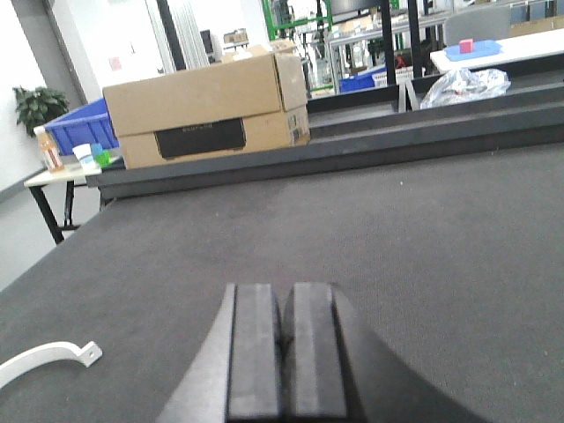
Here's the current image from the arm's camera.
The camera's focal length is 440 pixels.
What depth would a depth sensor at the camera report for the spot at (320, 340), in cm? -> Seen from the camera, the spot at (320, 340) lies at a depth of 9.2 cm.
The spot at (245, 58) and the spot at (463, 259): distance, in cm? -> The actual distance between the spot at (245, 58) and the spot at (463, 259) is close to 64.8 cm.
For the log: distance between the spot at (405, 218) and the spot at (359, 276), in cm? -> The Euclidean distance from the spot at (405, 218) to the spot at (359, 276) measures 17.8 cm.
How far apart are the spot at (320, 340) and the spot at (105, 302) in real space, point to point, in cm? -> Measured in 3D, the distance from the spot at (320, 340) to the spot at (105, 302) is 74.0 cm.
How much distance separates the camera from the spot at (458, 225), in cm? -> The distance from the camera to the spot at (458, 225) is 71.2 cm.
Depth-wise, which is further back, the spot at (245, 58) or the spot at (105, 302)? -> Seen from the camera, of the spot at (245, 58) and the spot at (105, 302) the further one is the spot at (245, 58).
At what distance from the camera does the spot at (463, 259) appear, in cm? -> Along the camera's viewing axis, the spot at (463, 259) is 62.7 cm out.
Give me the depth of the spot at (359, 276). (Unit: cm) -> From the lens, the spot at (359, 276) is about 64.9 cm away.
